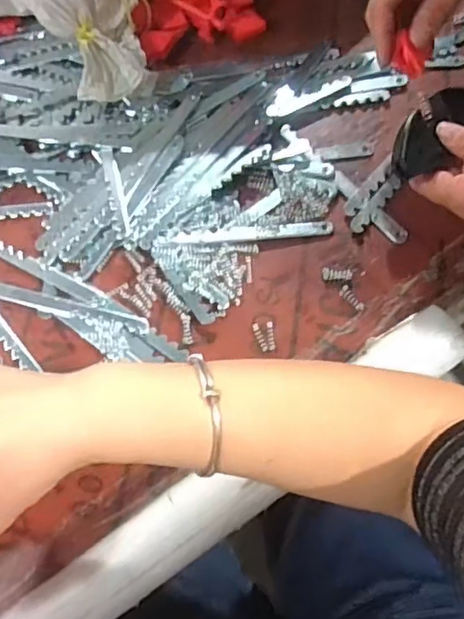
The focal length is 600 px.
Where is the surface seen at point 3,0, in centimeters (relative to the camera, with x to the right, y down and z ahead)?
(-22.2, -30.0, 55.9)

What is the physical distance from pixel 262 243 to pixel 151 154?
0.13m

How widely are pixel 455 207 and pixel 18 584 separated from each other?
39.3cm

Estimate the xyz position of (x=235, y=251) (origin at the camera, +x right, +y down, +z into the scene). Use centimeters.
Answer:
(0.3, -4.8, 48.8)

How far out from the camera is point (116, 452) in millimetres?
329

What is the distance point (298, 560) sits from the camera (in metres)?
0.58

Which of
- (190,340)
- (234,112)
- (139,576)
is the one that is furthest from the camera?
(234,112)

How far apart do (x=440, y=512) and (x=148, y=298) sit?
0.920 ft

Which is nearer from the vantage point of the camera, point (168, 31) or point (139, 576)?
point (139, 576)

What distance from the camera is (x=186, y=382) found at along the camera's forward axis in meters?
0.33

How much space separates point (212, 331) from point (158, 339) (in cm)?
4.2

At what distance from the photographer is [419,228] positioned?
48.7 cm

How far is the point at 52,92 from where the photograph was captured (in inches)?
22.04

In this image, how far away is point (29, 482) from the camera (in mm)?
332

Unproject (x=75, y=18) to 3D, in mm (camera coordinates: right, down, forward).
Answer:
(-139, -258, 514)

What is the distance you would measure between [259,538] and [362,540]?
128mm

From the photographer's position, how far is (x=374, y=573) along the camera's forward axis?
0.51 meters

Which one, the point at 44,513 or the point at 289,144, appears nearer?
the point at 44,513

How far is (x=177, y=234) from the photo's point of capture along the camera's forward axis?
1.623ft

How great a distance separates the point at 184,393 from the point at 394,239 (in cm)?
24.7

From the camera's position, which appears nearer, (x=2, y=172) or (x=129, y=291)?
(x=129, y=291)

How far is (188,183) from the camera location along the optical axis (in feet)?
1.65

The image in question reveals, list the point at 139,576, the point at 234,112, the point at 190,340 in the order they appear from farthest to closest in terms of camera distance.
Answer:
the point at 234,112
the point at 190,340
the point at 139,576
